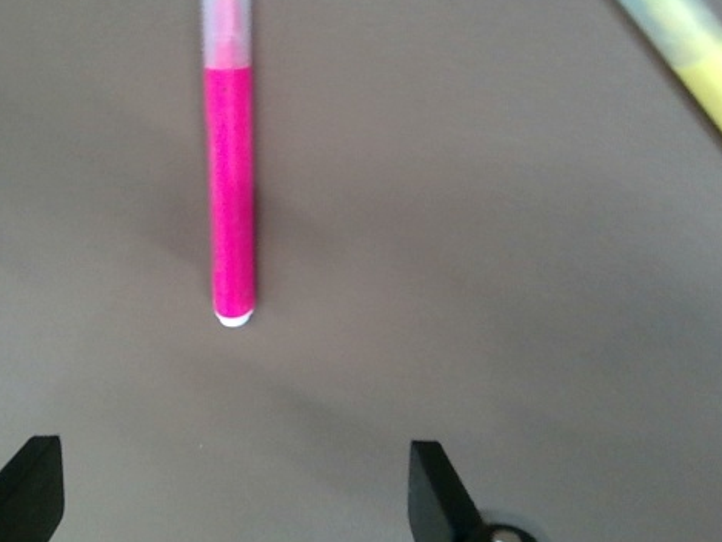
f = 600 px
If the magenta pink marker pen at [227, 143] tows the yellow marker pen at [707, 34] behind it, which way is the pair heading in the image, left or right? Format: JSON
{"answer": "left"}
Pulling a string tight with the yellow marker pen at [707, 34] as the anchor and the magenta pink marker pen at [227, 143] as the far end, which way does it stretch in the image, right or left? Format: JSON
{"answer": "left"}
